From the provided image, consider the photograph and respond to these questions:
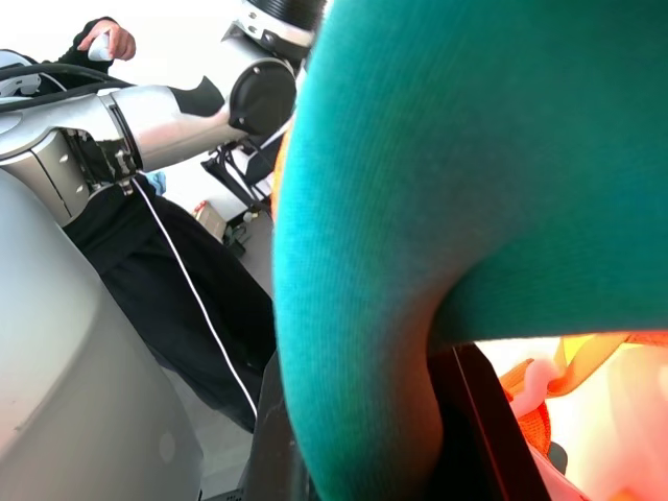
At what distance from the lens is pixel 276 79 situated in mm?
333

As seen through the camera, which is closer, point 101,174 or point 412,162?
point 412,162

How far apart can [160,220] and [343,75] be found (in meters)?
0.851

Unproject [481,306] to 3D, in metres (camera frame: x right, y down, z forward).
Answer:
(0.022, 0.008, 0.060)

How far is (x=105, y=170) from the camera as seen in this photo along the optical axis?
1.015ft

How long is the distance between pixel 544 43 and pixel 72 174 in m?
0.322

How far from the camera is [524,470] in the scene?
56 millimetres

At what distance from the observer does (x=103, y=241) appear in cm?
75.5

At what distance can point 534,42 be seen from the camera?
47 millimetres

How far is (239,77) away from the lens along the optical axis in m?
0.323

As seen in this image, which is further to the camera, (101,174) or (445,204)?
(101,174)

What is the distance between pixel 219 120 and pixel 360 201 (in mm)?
317

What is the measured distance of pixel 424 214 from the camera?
0.051m

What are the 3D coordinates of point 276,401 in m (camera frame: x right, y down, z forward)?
(-0.008, 0.024, 0.065)

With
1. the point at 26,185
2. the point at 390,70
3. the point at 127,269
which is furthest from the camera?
the point at 127,269

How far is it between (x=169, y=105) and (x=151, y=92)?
0.062ft

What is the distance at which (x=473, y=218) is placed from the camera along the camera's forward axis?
54mm

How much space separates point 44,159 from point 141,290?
553mm

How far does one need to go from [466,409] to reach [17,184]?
0.926 feet

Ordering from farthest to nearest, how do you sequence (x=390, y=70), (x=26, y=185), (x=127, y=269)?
(x=127, y=269) > (x=26, y=185) > (x=390, y=70)

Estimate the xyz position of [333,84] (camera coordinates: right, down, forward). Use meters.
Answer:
(0.001, -0.018, 0.045)

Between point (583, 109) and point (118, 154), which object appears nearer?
point (583, 109)

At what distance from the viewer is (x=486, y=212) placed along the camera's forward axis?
0.177ft
